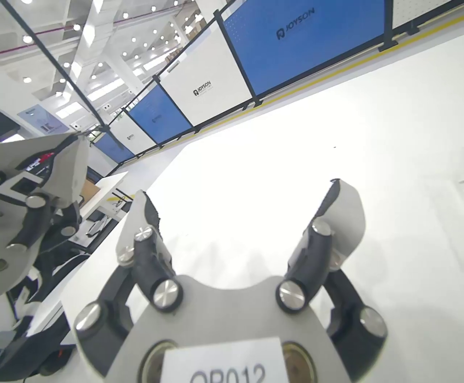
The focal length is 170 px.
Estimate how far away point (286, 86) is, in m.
2.118
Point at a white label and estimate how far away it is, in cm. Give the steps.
Pixel: (256, 361)
Endpoints: (164, 360), (283, 360)
Apparent span = 283 - 164 = 119 px
Physical span ≈ 3.2 cm
Depth = focal length × physical span / apparent span = 170 × 3.2 / 119 = 4.6 cm
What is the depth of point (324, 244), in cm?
7.1
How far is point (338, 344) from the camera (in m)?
0.058
